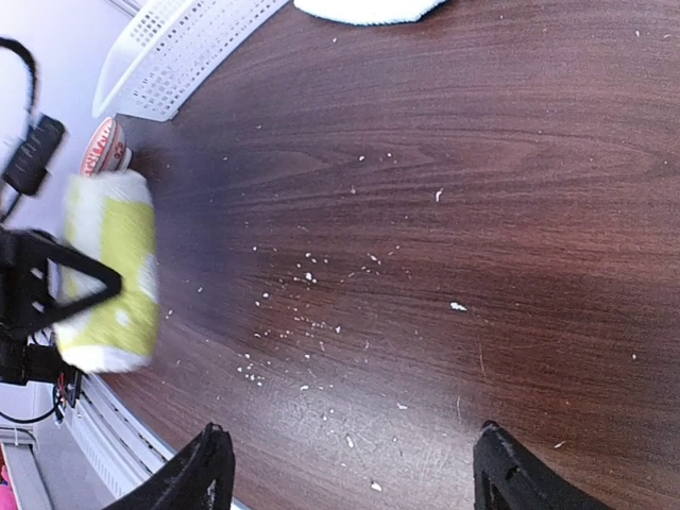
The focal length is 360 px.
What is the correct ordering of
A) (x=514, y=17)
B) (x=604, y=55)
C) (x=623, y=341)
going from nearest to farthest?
(x=623, y=341), (x=604, y=55), (x=514, y=17)

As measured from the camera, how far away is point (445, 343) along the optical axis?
0.19m

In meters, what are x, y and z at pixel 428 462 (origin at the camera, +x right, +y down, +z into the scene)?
(0.046, 0.115, 0.172)

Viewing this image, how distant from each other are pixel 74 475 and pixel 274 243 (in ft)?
1.70

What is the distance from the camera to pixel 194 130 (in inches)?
15.50

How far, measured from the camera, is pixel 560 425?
0.14 meters

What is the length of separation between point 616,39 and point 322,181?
24.5cm

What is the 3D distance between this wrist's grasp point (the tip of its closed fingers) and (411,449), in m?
0.11

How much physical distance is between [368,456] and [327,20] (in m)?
0.39

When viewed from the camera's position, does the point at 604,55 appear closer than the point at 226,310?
Yes

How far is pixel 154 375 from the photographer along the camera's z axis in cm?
31.4

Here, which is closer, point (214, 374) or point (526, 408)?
point (526, 408)

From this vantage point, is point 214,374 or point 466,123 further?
point 214,374

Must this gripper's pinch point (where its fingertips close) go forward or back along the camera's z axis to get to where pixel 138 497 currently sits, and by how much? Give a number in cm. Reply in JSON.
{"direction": "back", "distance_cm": 3.8}

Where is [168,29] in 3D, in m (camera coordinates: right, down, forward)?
(-0.195, -0.246, 0.311)

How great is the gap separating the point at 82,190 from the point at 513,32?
0.32 meters

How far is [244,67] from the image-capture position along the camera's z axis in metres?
0.38

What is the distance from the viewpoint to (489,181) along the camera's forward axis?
0.20m

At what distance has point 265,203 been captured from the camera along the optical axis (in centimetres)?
28.9

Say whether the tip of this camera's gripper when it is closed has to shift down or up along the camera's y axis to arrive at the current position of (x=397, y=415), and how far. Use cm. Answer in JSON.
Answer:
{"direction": "down", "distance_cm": 3.8}

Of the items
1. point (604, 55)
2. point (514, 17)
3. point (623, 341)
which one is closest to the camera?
point (623, 341)

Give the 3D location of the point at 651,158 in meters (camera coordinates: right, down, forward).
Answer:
(0.174, -0.053, 0.148)

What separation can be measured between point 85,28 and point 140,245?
0.78m

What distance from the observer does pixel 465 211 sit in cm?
20.1

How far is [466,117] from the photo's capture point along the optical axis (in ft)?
0.71

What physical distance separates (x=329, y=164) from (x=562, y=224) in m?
0.17

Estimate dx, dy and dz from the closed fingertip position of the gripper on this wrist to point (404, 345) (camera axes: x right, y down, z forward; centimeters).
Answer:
(3.2, -0.2, 10.7)
